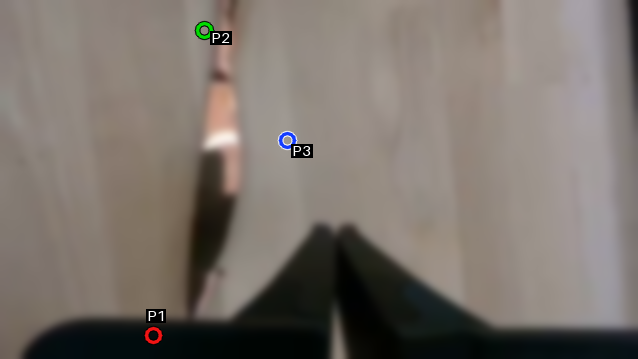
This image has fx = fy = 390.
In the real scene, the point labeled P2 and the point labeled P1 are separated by 17.5 cm, point to point.
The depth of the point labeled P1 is 3.4 cm.
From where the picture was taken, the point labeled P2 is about 18.1 cm away.
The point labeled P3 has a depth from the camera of 19.8 cm.
